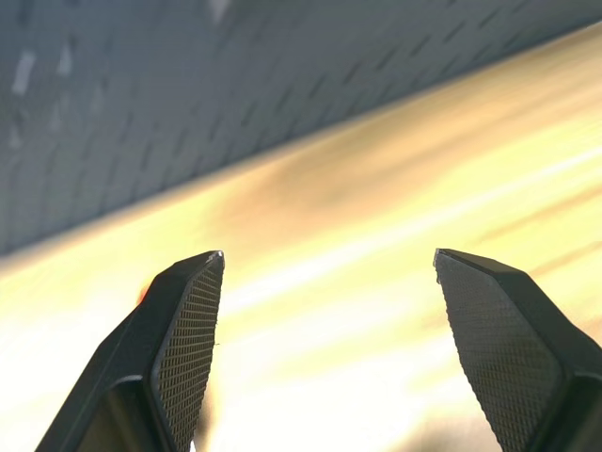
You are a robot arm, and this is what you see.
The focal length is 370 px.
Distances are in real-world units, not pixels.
Distance between the point at 18,208 and the point at 283,100 please
A rough figure will do.
Approx. 0.22 metres
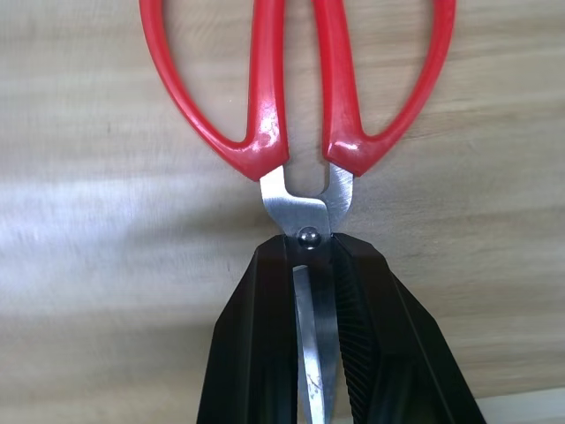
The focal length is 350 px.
Distance between the point at 78,143 and the point at 405,47 please
A rough figure will do.
Approx. 0.10 metres
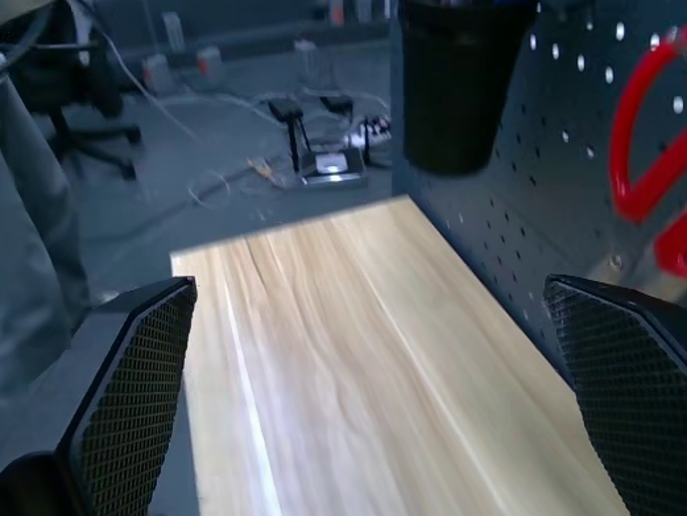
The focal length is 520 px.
Distance between the point at 458,366 and the point at 446,333 please
A rough figure will do.
Approx. 0.04 metres
